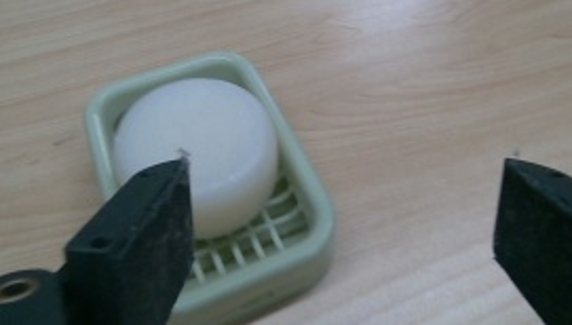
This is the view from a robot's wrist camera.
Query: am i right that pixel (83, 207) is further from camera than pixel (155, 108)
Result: yes
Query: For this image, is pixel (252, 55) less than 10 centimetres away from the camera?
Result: no
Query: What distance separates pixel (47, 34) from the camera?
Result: about 28.8 centimetres
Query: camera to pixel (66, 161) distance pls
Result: about 23.6 centimetres
